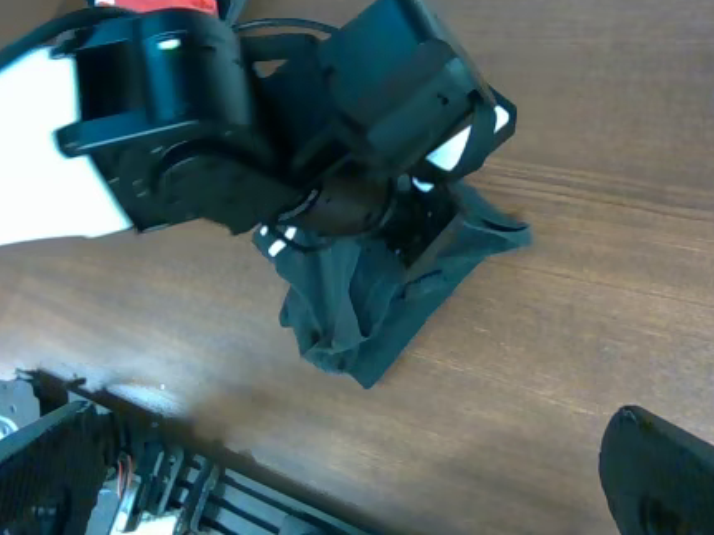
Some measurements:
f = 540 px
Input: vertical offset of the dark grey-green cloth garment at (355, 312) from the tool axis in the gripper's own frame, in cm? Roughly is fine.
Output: 20 down
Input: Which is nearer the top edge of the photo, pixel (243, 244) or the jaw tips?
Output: pixel (243, 244)
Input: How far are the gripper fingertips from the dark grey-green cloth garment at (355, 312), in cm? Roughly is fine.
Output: 40
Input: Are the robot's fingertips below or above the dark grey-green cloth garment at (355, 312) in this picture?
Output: below
